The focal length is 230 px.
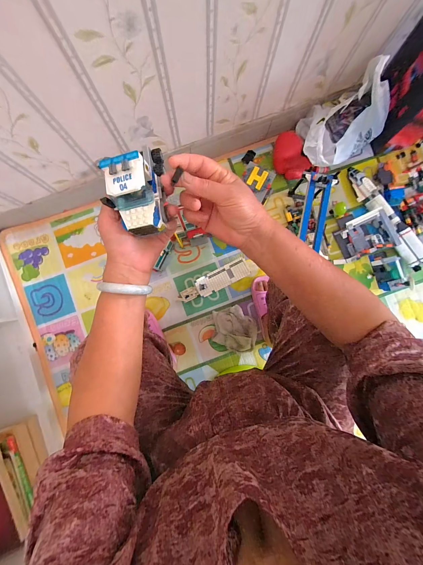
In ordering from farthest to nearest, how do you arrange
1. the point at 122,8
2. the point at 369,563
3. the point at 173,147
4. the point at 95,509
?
1. the point at 173,147
2. the point at 122,8
3. the point at 95,509
4. the point at 369,563

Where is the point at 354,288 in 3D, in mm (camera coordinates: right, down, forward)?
(187, 8, 303)

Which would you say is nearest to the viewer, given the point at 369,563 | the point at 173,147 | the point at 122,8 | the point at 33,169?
the point at 369,563

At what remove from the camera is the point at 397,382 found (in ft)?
0.797

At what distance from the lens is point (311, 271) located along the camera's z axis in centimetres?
29.7

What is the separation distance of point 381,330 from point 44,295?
972mm

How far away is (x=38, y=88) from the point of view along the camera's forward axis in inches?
17.27

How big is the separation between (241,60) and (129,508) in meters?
0.824

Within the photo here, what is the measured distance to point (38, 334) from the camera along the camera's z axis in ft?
2.720

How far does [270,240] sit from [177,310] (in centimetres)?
60.0

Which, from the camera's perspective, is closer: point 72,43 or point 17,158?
point 72,43

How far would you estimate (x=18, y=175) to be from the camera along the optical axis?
24.56 inches

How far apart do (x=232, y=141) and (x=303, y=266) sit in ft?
2.273

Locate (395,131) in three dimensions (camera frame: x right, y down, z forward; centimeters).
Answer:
(60.5, -49.7, 76.3)

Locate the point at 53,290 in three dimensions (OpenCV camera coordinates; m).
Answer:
(-0.569, 0.028, 0.835)

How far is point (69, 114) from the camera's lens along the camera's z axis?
513mm

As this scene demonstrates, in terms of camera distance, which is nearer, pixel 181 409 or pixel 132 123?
pixel 181 409

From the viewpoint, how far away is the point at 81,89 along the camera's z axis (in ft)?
1.577

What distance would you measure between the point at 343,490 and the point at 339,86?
1.032 meters

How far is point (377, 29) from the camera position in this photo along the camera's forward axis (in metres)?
0.600

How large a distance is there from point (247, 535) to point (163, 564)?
2.91 inches

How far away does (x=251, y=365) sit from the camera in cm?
82.4

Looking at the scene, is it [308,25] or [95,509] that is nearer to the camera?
[95,509]
